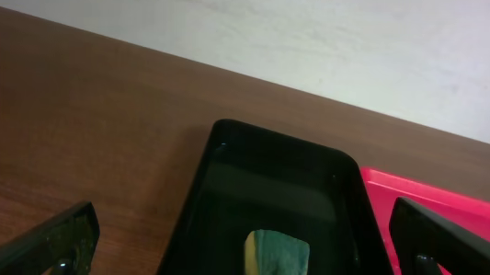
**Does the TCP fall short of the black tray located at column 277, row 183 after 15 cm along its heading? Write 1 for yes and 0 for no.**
1

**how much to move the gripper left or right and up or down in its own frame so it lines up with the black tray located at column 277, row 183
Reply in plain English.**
You'd move 3.8 cm to the right and 17.1 cm down.

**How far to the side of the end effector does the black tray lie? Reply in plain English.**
From here, 3.8 cm to the right.

